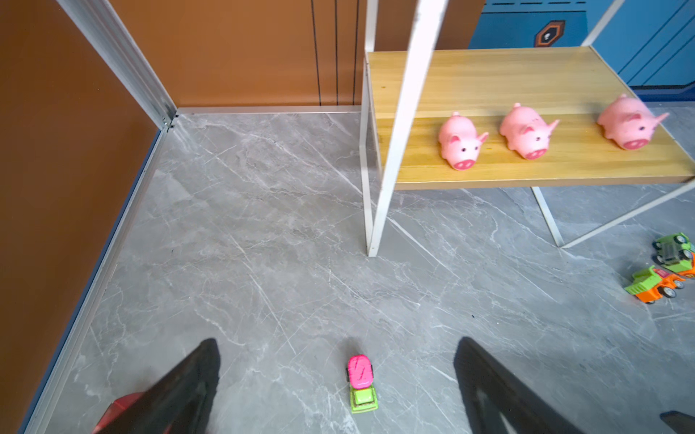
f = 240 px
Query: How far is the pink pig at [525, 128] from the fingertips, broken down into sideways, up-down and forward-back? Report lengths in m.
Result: right: 0.166, then up: 0.054, then forward: 0.157
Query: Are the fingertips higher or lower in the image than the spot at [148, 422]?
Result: higher
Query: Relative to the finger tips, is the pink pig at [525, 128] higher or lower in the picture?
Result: higher
